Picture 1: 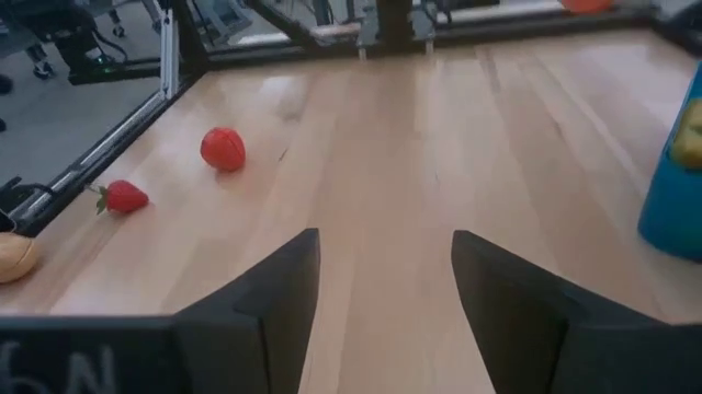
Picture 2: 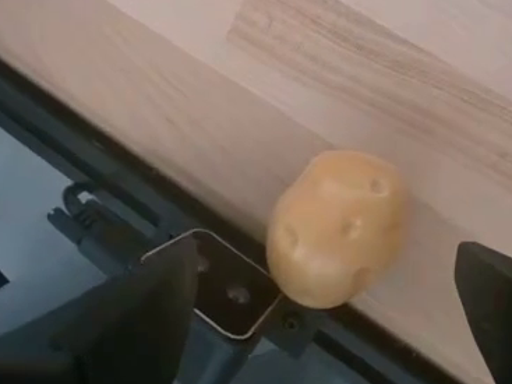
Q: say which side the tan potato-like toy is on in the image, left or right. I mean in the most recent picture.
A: Right.
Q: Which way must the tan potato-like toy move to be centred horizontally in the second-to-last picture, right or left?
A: Right.
